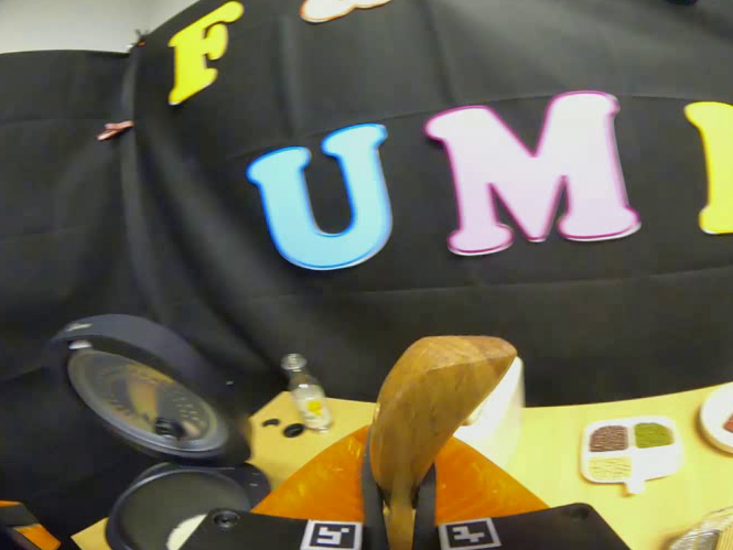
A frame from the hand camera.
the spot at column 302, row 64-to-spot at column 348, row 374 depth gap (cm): 15.9
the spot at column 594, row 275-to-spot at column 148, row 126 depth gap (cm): 28.7
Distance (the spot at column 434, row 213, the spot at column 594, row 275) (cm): 33.2
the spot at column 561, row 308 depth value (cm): 59.5
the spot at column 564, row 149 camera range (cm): 52.2
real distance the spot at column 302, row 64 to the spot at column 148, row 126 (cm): 57.1
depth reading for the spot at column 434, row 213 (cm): 63.9
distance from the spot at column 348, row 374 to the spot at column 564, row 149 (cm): 70.5
